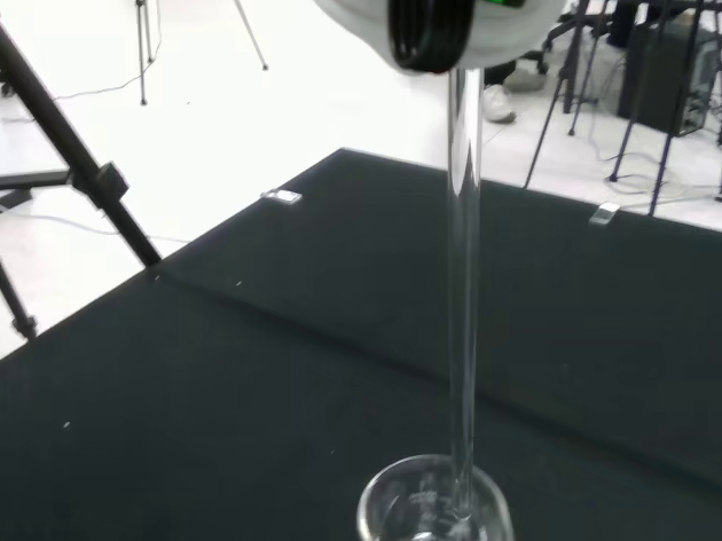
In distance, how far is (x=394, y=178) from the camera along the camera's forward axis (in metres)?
0.839

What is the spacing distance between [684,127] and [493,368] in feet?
8.633

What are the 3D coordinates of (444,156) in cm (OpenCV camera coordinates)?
(32.1, -44.2, 270.2)

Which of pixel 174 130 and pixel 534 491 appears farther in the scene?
pixel 174 130

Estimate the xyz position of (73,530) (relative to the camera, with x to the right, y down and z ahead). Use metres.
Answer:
(-0.177, 0.161, 0.437)

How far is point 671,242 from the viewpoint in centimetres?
69.7

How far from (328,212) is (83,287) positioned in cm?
150.0

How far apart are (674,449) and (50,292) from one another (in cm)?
191.1

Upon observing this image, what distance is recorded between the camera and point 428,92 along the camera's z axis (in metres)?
3.288

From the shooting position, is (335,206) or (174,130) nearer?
(335,206)

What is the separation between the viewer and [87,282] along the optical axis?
2070 millimetres

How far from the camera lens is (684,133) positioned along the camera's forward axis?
2813 millimetres

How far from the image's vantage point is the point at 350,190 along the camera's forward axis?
2.679ft

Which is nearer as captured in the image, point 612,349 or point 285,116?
point 612,349

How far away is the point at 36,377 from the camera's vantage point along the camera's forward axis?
22.00 inches

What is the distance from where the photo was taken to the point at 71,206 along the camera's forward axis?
2.480m

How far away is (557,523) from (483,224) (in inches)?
14.66

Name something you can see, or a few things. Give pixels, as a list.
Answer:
- rod [461, 284]
